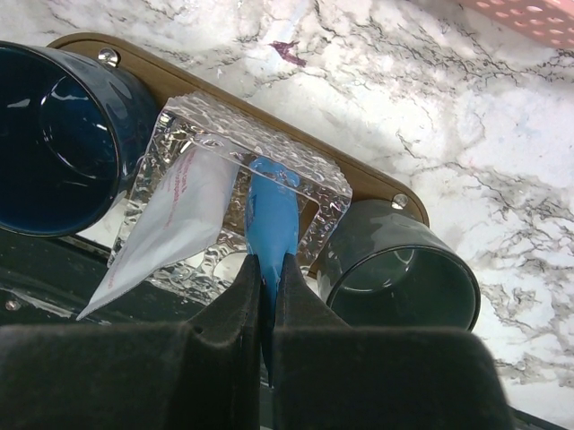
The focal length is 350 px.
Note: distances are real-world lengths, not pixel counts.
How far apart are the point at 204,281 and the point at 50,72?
146mm

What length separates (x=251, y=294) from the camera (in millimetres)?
100

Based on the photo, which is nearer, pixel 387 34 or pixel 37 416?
pixel 37 416

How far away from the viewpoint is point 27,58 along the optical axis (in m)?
0.15

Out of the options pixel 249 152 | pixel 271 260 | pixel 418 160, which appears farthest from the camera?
pixel 418 160

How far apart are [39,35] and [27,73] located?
8.3cm

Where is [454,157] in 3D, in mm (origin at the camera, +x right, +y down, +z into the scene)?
(133, -49, 283)

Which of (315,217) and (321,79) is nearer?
(315,217)

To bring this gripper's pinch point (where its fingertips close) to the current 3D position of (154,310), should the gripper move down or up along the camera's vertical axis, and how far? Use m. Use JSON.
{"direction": "down", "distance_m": 0.068}

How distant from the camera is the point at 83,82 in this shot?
15.0 cm

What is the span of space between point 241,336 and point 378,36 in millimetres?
243

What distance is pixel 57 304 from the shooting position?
32.2cm

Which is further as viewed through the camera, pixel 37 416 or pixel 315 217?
pixel 315 217

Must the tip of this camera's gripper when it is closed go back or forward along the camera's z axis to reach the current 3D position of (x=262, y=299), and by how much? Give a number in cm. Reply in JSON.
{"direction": "back", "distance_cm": 3.7}

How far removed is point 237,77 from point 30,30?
5.60 inches

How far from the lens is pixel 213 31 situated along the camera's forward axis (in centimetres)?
24.2

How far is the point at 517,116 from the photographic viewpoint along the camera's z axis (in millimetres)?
272

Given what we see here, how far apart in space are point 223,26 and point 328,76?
8.1 cm

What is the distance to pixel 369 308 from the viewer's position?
0.869ft

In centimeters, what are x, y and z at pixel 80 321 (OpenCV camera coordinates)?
(-19.6, 9.7, 32.6)

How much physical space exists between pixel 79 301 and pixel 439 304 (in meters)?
0.31

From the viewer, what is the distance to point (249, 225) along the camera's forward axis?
0.509 ft

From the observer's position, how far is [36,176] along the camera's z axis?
0.21 meters

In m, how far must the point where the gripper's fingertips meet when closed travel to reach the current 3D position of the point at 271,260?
0.02

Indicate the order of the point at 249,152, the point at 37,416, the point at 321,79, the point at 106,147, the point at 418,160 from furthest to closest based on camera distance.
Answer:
1. the point at 418,160
2. the point at 321,79
3. the point at 106,147
4. the point at 249,152
5. the point at 37,416

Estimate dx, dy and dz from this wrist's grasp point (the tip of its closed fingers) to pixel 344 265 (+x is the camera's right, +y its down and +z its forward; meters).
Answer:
(0.036, 0.007, 0.043)

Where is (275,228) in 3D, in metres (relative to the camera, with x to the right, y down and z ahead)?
(-0.006, 0.005, 0.145)
